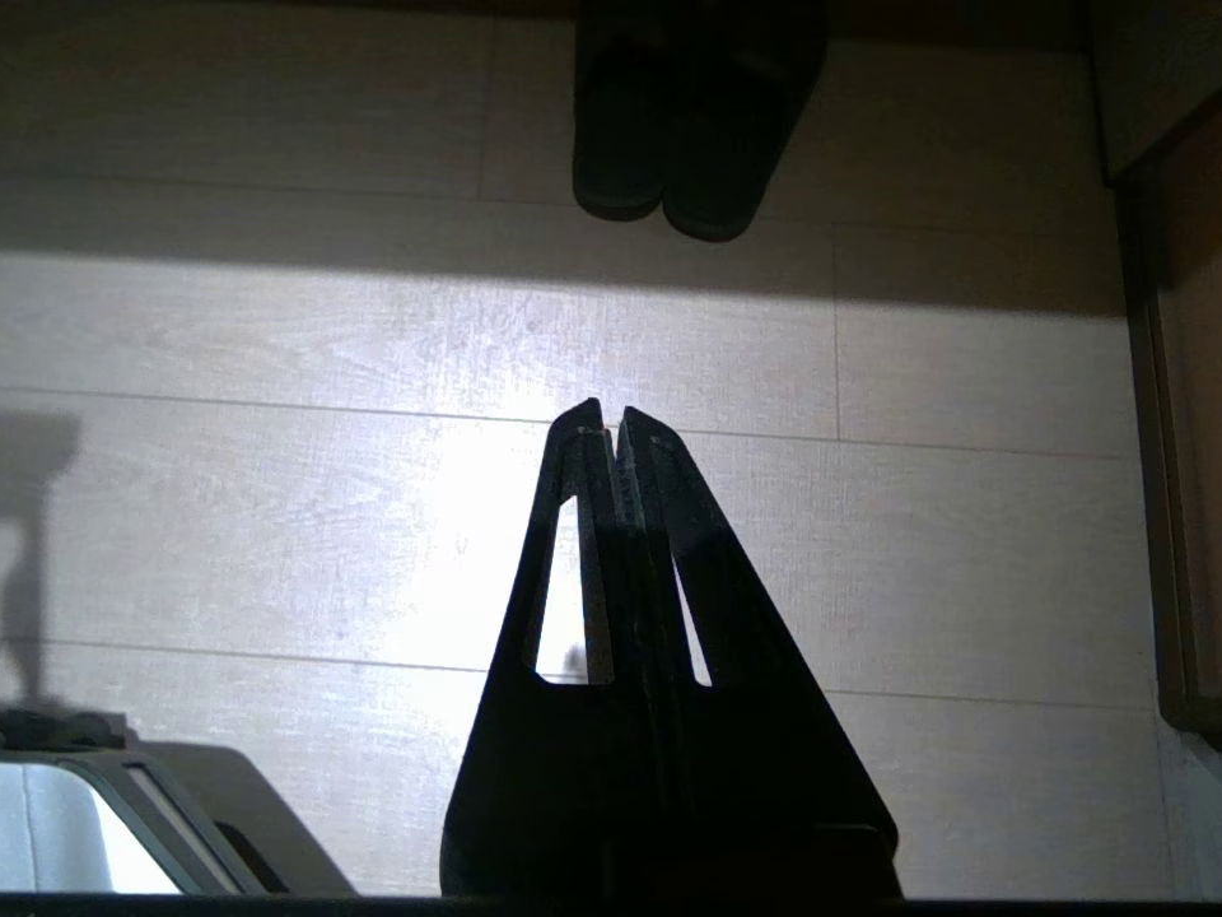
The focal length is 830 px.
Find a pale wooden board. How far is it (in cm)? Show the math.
Location: (979, 316)
Opposite edges: (838, 332), (1128, 350)
Span in the image = sqrt((1128 - 838)^2 + (350 - 332)^2) = 291 px
True span: about 24.2 cm
Distance = focal length * true span / span in the image = 830 * 24.2 / 291 = 69.0 cm
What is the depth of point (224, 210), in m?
0.696
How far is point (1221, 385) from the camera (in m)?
0.595
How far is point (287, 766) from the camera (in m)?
0.594
